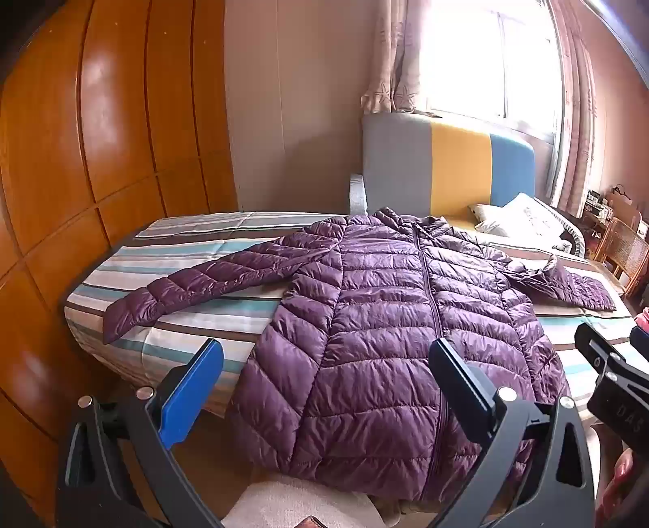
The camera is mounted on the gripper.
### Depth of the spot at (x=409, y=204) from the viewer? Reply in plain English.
Estimated at 122.8 cm.

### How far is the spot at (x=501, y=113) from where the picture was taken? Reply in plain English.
The camera is 112.2 cm from the spot at (x=501, y=113).

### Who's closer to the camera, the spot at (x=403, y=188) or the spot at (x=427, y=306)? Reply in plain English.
Going with the spot at (x=427, y=306).

